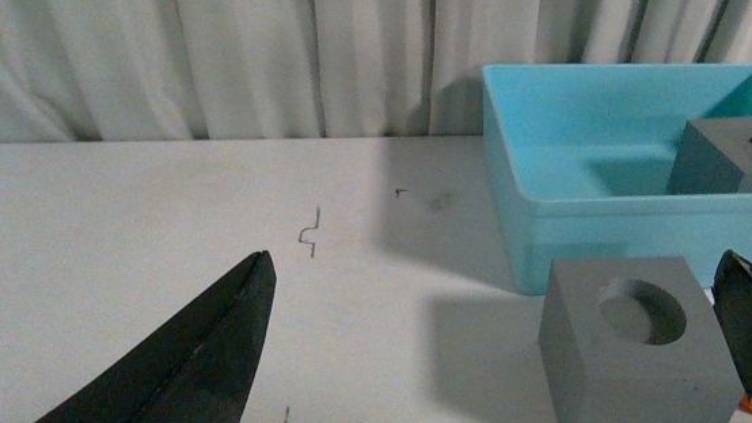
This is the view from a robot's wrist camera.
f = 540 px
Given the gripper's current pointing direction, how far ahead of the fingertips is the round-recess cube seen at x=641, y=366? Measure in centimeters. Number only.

10.7

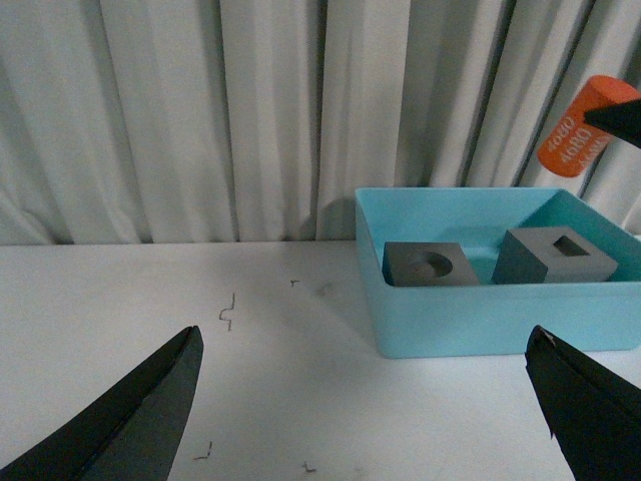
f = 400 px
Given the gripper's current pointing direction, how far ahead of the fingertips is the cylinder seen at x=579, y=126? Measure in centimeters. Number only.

21.4

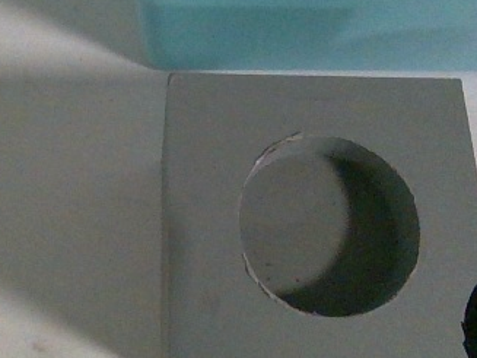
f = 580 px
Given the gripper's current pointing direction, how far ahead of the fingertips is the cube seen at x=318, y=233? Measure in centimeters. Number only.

6.0

